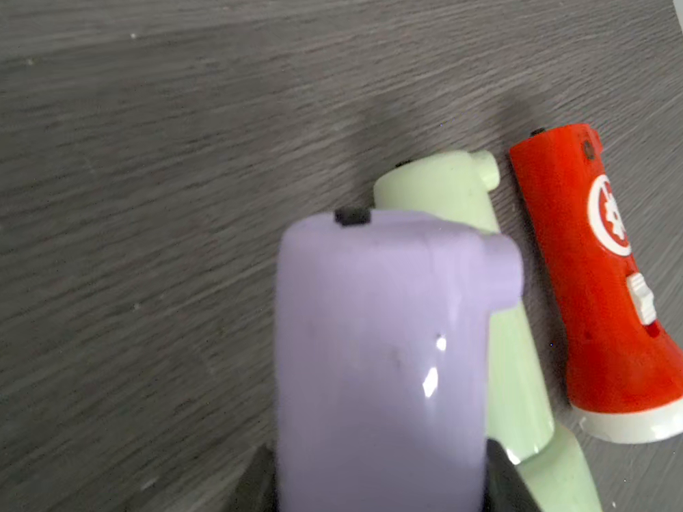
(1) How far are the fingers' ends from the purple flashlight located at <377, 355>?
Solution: Around 4.6 cm, I'd say.
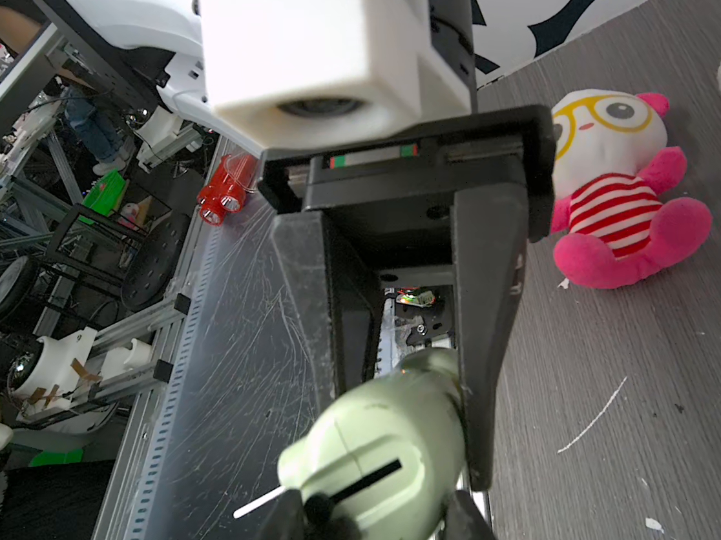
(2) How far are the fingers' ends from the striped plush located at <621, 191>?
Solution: Around 33.9 cm, I'd say.
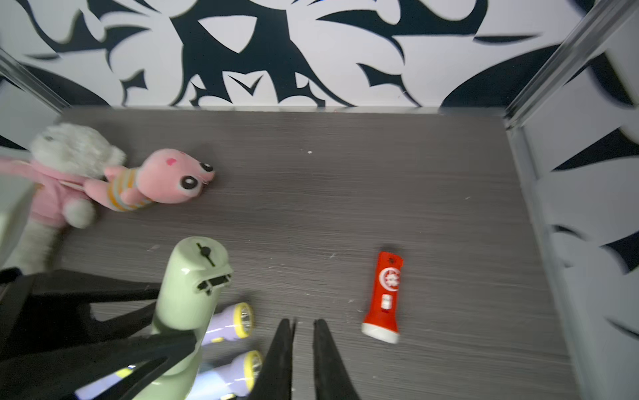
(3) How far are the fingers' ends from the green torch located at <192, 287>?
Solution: Around 7.5 cm, I'd say.
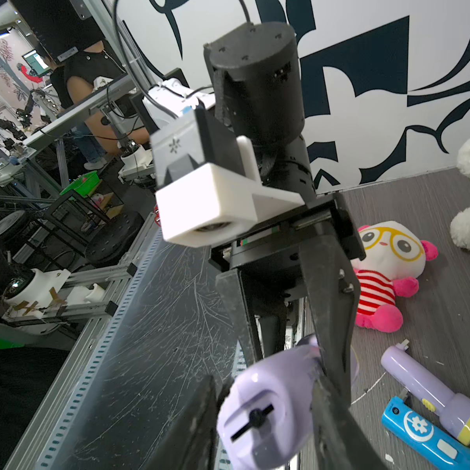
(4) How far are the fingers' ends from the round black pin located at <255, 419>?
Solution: Around 2.1 cm, I'd say.
